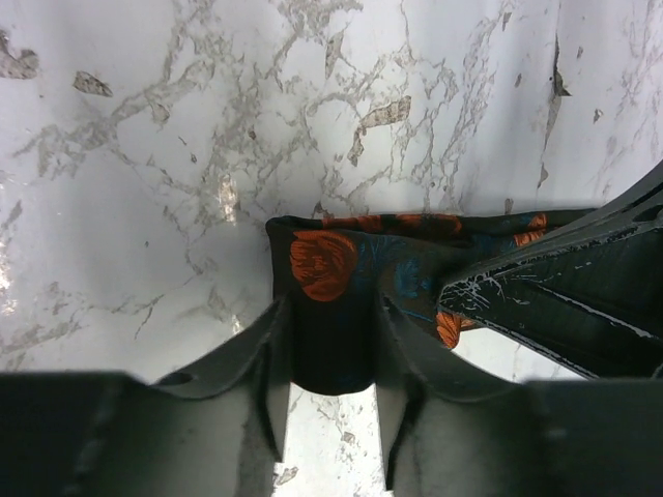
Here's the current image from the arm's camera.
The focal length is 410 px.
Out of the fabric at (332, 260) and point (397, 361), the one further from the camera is the fabric at (332, 260).
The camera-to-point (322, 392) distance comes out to 14.0 cm.
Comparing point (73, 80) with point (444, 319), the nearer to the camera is point (73, 80).
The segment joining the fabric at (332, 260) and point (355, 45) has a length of 8.3 cm.
